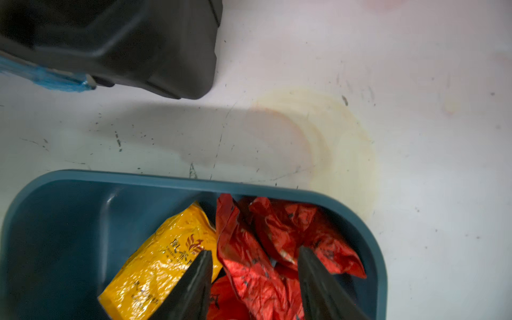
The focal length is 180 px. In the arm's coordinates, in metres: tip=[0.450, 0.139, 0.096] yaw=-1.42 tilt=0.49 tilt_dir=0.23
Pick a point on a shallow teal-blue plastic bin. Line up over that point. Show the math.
Shallow teal-blue plastic bin: pixel (80, 218)
Where the gripper would land: (255, 241)
Error right in the image ~ -0.159 m
Error up in the image ~ 0.001 m
Image right, in the arm's axes = (cos(yaw), sin(yaw)) = (cos(-1.42), sin(-1.42)) = (0.150, -0.989)
Image up, in the arm's axes = (-sin(yaw), cos(yaw)) = (0.989, 0.150)
Move = error right * image right + error up * image up = -0.159 * (0.150, -0.989) + 0.001 * (0.989, 0.150) = (-0.023, 0.157) m
Target = tip + move = (0.450, 0.139) + (-0.023, 0.157) = (0.427, 0.296) m
Length of the move = sqrt((-0.023)**2 + 0.157**2) = 0.159 m
Lined up to begin with (within 0.02 m)? 0.159 >= 0.02, so no
